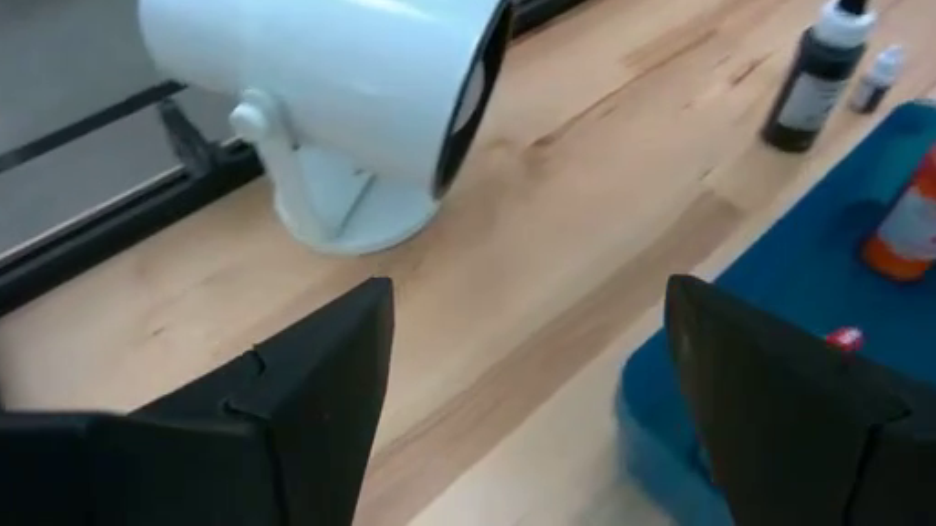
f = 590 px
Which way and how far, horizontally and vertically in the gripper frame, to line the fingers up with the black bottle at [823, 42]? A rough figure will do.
Go 18 centimeters to the right and 3 centimeters up.
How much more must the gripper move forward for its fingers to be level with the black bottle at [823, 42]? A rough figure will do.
About 24 centimeters along the axis.
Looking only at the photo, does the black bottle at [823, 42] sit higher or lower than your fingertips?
The black bottle at [823, 42] is higher in the photo.
